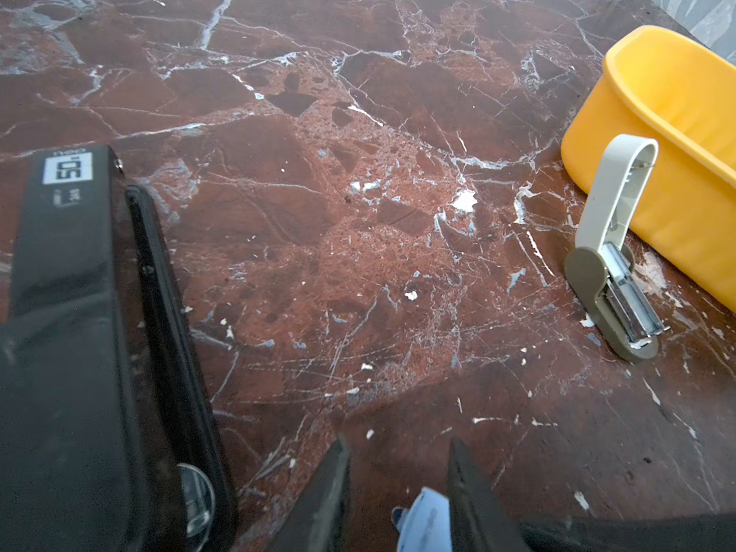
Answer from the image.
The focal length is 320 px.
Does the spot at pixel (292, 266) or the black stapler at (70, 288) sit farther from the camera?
spot at pixel (292, 266)
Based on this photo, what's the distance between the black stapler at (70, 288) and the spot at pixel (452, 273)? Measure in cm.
15.1
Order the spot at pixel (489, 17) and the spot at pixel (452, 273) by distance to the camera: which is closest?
spot at pixel (452, 273)
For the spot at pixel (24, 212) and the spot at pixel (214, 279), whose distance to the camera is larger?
spot at pixel (214, 279)
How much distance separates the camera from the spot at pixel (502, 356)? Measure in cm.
15.6
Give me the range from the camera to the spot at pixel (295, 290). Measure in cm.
15.7
